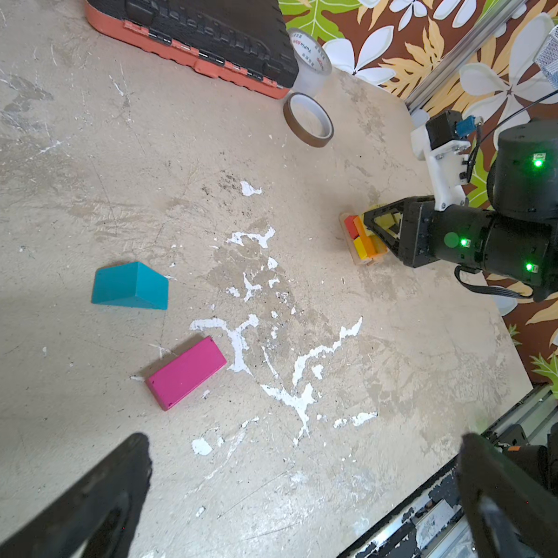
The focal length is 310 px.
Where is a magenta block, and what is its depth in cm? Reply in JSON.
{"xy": [202, 361], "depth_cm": 27.3}
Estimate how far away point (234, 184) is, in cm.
38.8
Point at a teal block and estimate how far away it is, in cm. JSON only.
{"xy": [130, 285], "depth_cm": 25.4}
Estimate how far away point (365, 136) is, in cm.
62.8
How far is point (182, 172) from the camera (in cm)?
35.3
